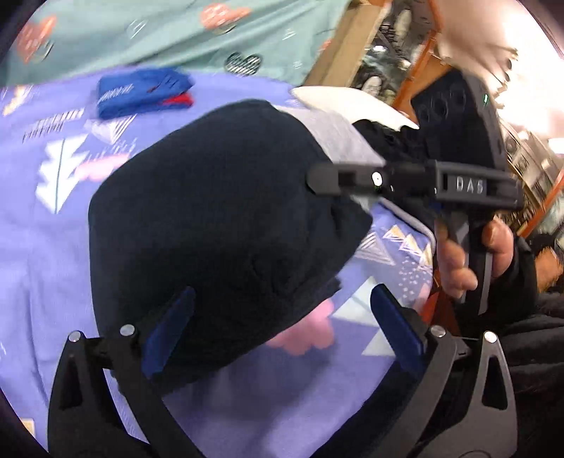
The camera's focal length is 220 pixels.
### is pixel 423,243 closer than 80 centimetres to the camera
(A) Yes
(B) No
(A) Yes

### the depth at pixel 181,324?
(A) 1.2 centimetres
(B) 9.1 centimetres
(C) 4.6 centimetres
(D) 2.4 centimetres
(B) 9.1 centimetres

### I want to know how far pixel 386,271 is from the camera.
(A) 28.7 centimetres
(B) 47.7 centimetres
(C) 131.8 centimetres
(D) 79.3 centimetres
(A) 28.7 centimetres

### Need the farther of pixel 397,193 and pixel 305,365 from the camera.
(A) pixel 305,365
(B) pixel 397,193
(A) pixel 305,365

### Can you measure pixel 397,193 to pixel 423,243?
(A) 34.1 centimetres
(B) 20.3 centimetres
(A) 34.1 centimetres

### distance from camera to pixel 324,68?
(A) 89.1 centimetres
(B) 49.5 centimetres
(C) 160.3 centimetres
(A) 89.1 centimetres

